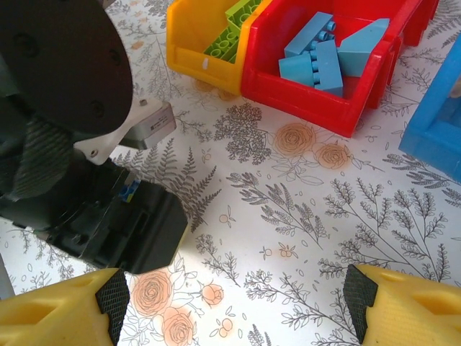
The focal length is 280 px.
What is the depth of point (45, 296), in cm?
7.0
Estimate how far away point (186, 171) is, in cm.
30.0
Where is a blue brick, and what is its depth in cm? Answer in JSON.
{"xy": [327, 64], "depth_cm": 26.7}
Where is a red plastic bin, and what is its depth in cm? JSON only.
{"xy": [336, 113], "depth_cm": 23.4}
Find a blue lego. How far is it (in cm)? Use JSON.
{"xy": [314, 32], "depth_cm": 29.2}
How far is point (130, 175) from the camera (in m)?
0.182
